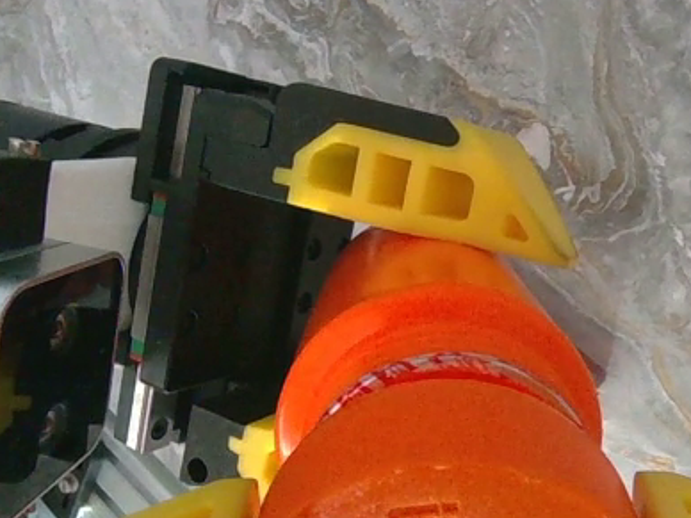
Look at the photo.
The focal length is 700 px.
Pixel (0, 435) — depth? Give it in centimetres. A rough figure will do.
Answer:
11 centimetres
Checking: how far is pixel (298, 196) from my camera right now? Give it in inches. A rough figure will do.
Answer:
6 inches
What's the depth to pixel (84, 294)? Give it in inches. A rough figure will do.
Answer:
5 inches
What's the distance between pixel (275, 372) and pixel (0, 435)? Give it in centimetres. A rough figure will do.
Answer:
9 centimetres
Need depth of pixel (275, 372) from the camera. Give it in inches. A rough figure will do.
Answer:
8 inches
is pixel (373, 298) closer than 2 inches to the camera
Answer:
no
